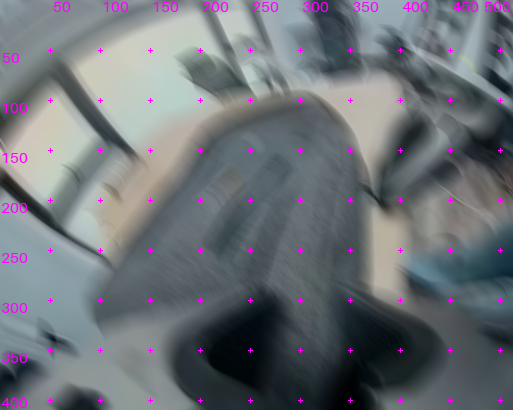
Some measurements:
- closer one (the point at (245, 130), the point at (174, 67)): The point at (245, 130)
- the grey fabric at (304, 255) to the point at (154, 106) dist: 197 cm
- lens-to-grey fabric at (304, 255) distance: 10 cm
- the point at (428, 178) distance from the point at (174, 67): 219 cm
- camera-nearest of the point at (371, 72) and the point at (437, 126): The point at (437, 126)
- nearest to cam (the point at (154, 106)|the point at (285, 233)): The point at (285, 233)
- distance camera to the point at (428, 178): 10 cm
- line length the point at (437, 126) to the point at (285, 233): 15 cm
